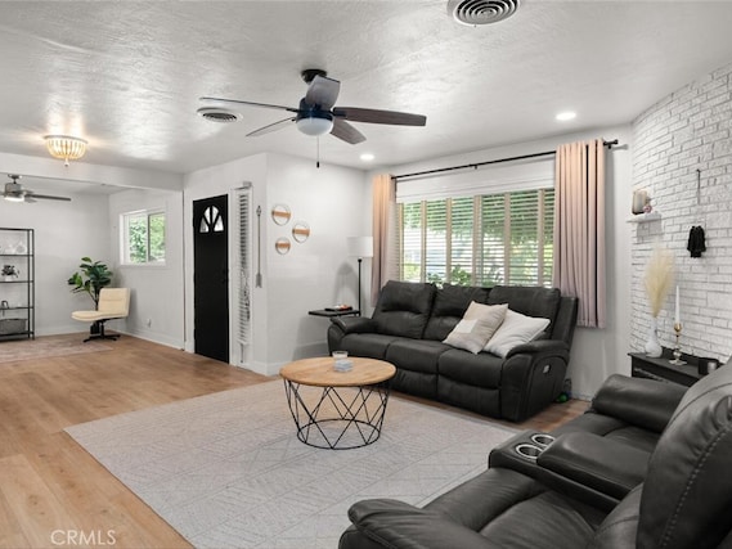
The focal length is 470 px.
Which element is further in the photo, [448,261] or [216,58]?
[448,261]

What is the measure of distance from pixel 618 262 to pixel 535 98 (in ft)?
5.71

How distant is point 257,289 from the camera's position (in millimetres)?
5353

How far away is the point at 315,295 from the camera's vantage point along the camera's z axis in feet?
18.7

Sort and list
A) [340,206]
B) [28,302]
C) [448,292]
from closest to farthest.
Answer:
[448,292] < [340,206] < [28,302]

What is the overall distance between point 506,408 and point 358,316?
6.71 feet

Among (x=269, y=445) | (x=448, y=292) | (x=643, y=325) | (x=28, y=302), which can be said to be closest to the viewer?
(x=269, y=445)

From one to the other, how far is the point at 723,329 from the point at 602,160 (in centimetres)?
181

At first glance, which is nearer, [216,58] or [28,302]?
[216,58]

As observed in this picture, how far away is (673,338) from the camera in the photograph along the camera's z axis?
3523 mm

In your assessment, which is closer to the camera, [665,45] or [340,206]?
[665,45]

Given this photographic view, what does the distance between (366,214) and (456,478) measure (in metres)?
4.10

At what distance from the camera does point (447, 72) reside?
295cm

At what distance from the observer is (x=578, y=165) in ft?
14.0

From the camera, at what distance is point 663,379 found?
3.05m

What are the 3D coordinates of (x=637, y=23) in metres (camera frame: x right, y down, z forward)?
(1.38, -1.27, 2.39)

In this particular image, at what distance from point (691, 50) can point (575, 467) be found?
99.7 inches

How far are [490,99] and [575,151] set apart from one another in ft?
4.27

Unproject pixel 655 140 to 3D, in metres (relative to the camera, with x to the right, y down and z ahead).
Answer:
(2.25, -1.04, 3.65)

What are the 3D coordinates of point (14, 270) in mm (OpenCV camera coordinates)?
(-5793, -64, 7563)

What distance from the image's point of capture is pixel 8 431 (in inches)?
136

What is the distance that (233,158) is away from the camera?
557 centimetres

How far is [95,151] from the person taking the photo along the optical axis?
5.01 m
